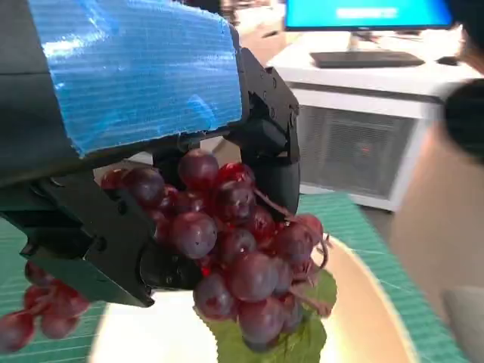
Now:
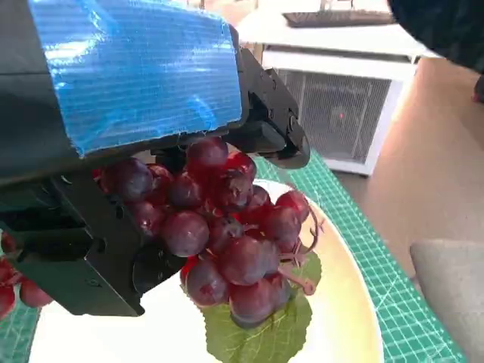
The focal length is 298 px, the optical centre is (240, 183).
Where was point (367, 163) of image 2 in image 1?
[392, 199]
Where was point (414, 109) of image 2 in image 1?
[438, 145]
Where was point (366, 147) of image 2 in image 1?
[390, 183]
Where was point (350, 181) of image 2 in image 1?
[375, 217]
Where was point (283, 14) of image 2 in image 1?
[310, 54]
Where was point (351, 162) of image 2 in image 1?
[375, 197]
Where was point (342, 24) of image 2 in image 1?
[367, 65]
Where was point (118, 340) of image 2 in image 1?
out of view
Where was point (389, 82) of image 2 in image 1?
[410, 120]
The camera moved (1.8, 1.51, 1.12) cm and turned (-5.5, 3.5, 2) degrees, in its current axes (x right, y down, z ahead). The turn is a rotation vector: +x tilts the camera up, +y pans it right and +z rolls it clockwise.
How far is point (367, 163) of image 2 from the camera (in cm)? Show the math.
Same point in image 1: (392, 199)
Lens distortion: small
With the camera's turn undone = (392, 199) rotated by (5.5, -3.5, -2) degrees = (370, 165)
Disparity in x = 370 - 367 = 3 px, too small to triangulate
Estimated depth ~ 165.5 cm
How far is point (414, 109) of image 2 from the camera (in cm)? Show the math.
Same point in image 1: (438, 145)
Lens distortion: small
With the camera's turn undone = (438, 145) rotated by (5.5, -3.5, -2) degrees = (414, 111)
Disparity in y = 111 - 109 = 2 px, too small to triangulate
Estimated depth ~ 239.4 cm
